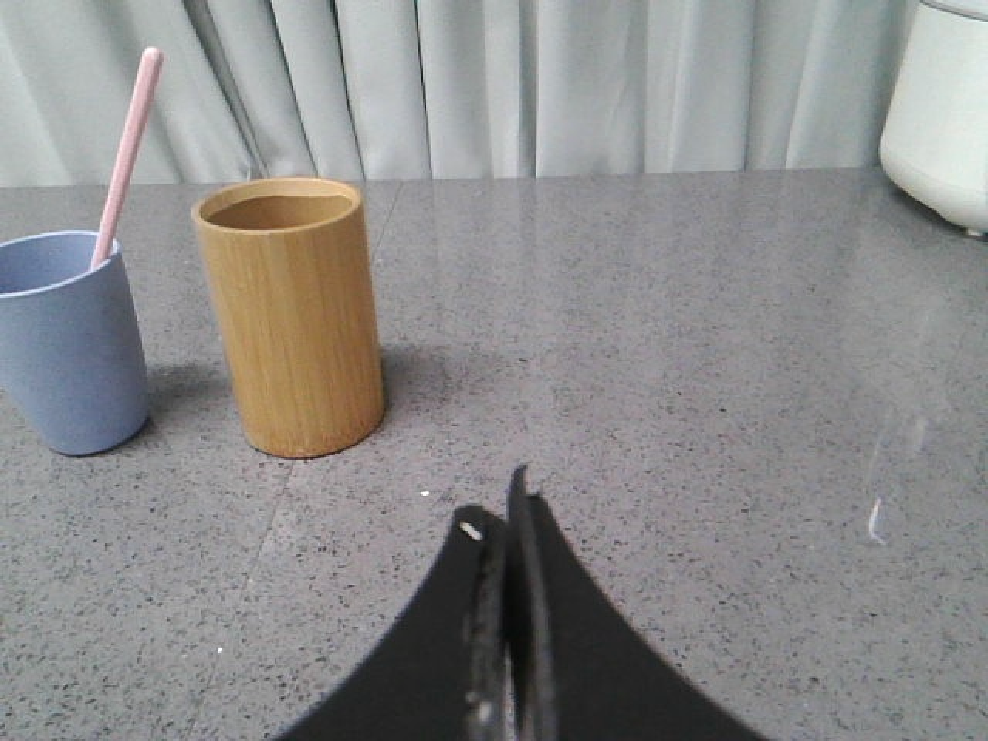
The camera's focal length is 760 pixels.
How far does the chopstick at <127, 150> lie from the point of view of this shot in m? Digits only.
0.359
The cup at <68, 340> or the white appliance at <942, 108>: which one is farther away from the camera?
white appliance
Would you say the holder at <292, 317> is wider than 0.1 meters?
no
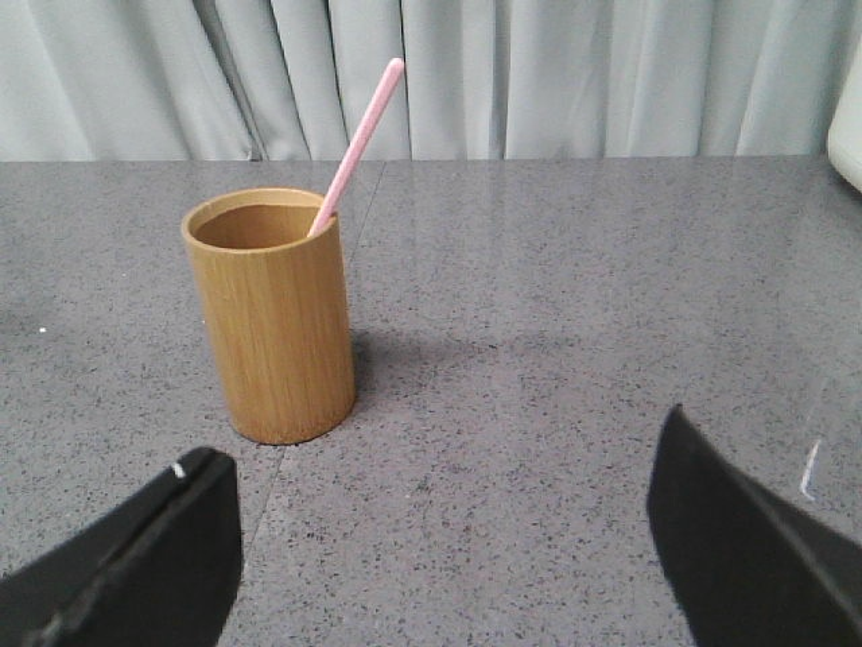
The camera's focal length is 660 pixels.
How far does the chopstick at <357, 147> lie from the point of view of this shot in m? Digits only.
0.335
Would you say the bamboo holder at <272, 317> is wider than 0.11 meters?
no
